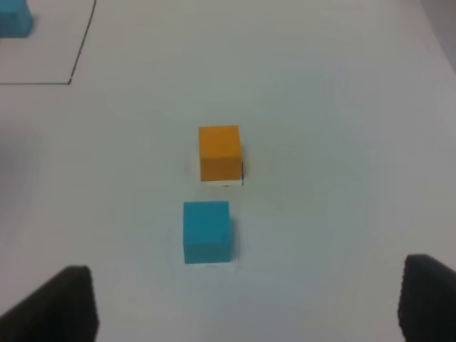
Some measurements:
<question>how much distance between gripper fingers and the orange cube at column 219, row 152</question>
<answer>approximately 29.7 centimeters</answer>
